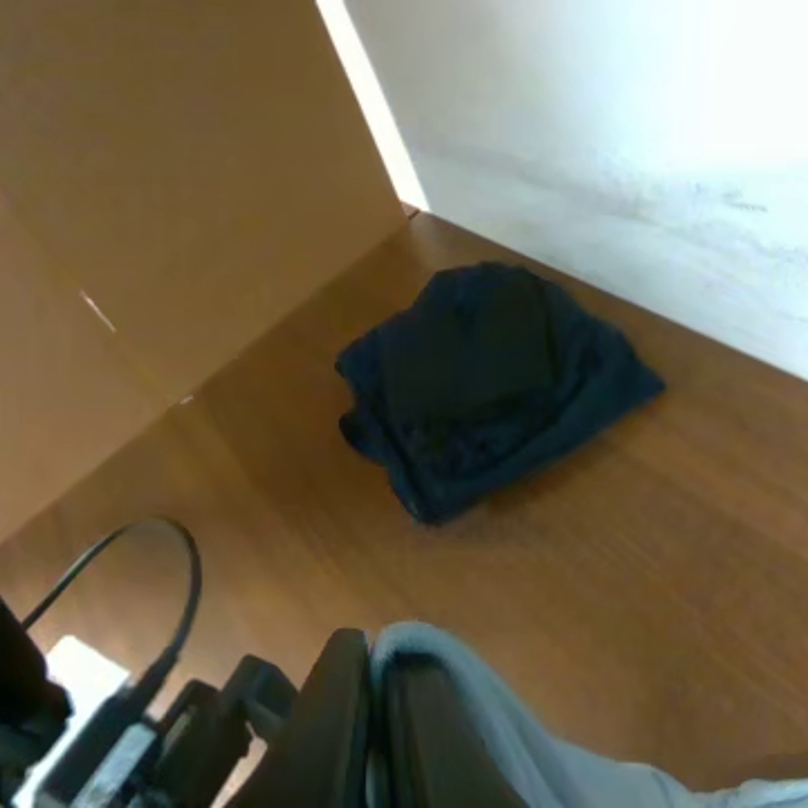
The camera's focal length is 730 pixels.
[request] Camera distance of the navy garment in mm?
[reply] 718 millimetres
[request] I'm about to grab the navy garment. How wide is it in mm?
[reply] 269 millimetres
